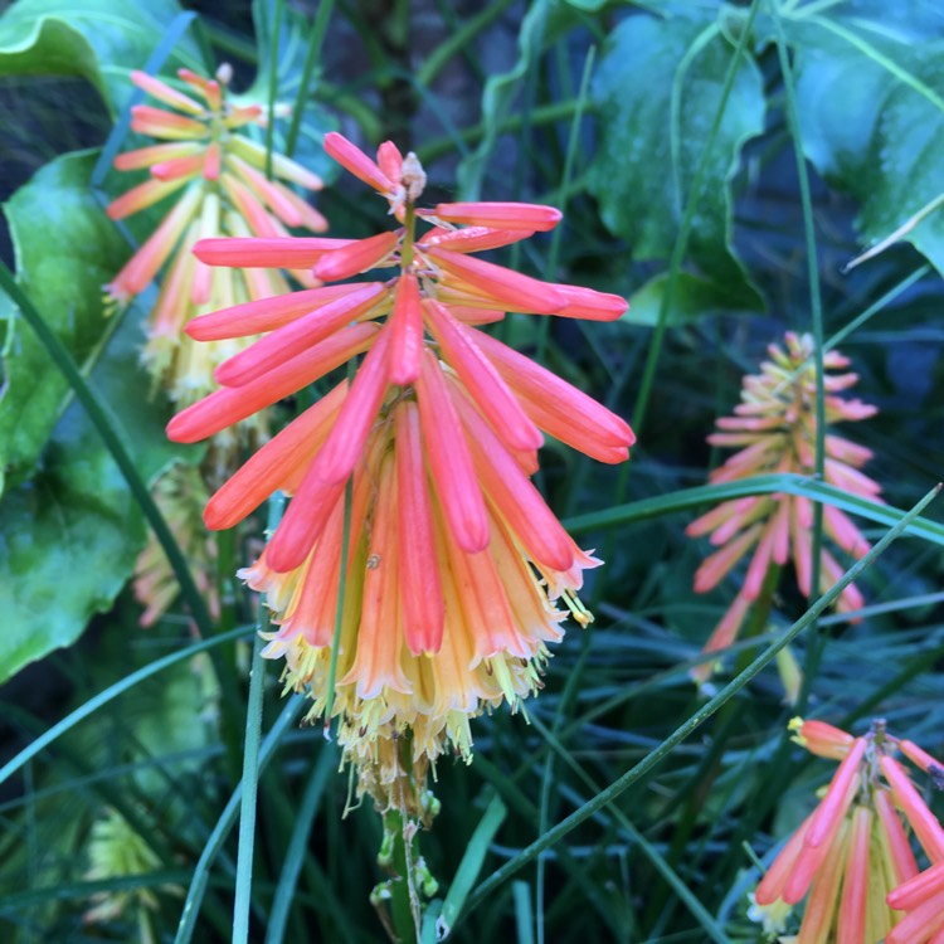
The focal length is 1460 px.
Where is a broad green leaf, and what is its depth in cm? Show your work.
Position in the image: (671, 141)
Opposite edges: (658, 20), (726, 305)
Span in pixels = √((726 - 658)² + (305 - 20)²) = 293 px
Real span ≈ 9.0 cm
Distance = focal length · real span / span in pixels = 1460 · 9.0 / 293 = 44.8 cm
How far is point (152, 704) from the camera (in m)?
0.588
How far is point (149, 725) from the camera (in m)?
0.578
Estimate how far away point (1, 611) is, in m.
0.369
